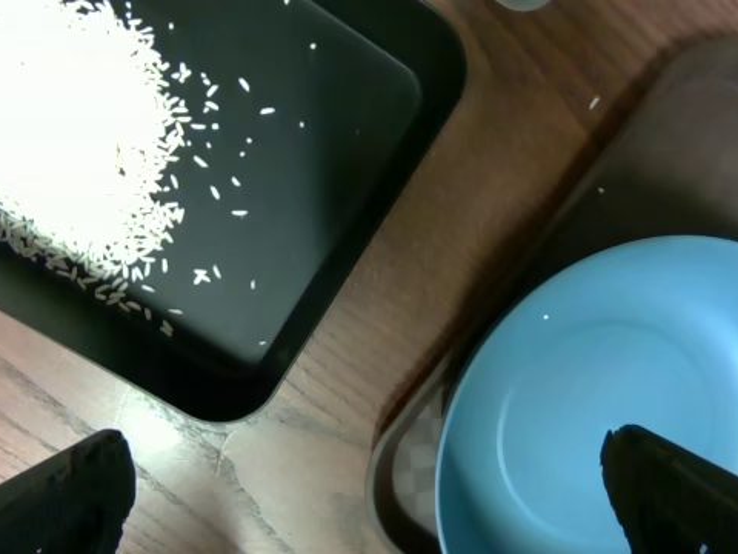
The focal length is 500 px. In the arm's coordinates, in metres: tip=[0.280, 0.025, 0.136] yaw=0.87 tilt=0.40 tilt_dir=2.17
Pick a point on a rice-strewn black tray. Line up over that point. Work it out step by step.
Rice-strewn black tray: at (369, 86)
Going straight down, the gripper lands at: (328, 326)
Offset right in the image ≈ 0.017 m
Offset up in the image ≈ 0.111 m
Image right, in the arm's axes = (cos(yaw), sin(yaw)) = (cos(0.87), sin(0.87)) = (0.645, 0.764)
Image up, in the arm's axes = (-sin(yaw), cos(yaw)) = (-0.764, 0.645)
Move = offset right · image right + offset up · image up = 0.017 · (0.645, 0.764) + 0.111 · (-0.764, 0.645) = (-0.074, 0.085) m
Target = tip + move = (0.280, 0.025) + (-0.074, 0.085) = (0.206, 0.110) m
Length of the move = √((-0.074)² + 0.085²) = 0.113 m
Lined up before moving (within 0.02 m)? 0.113 ≥ 0.02, so no
